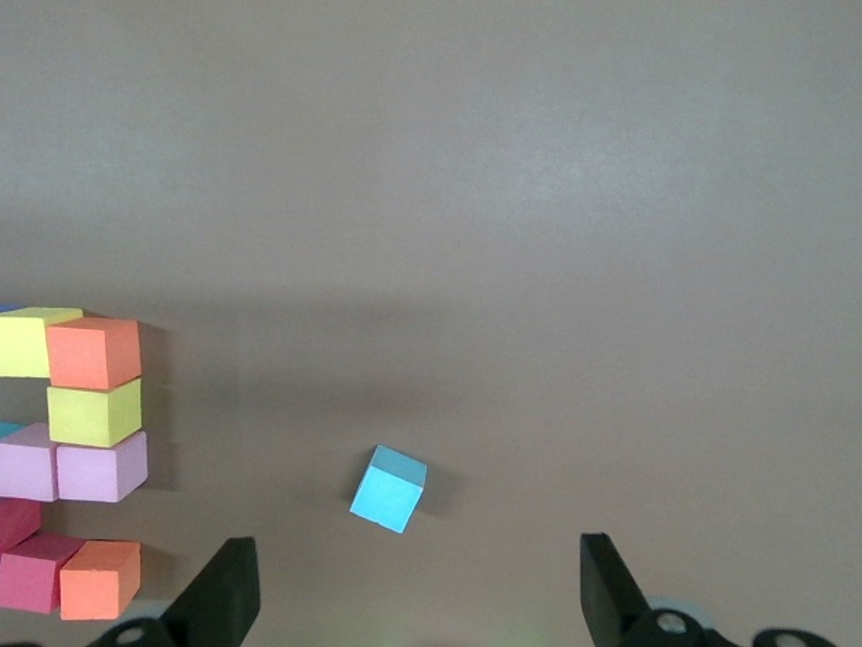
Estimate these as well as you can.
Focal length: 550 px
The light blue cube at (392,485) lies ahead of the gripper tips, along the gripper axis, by 39.5 cm.
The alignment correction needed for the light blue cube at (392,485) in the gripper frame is 5.3 cm to the left and 13.6 cm down.
